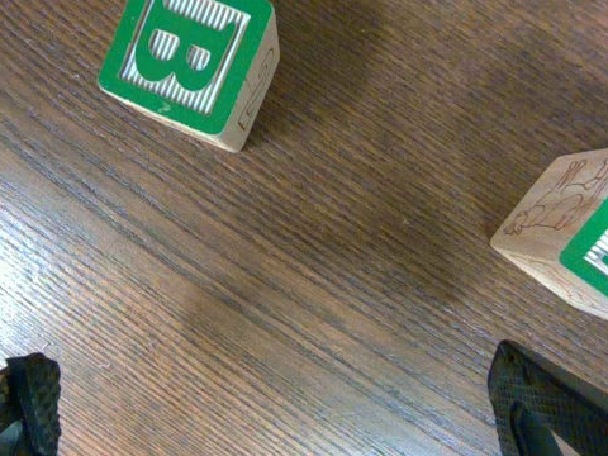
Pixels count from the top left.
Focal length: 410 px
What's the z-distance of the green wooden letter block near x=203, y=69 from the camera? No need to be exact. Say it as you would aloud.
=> nine centimetres
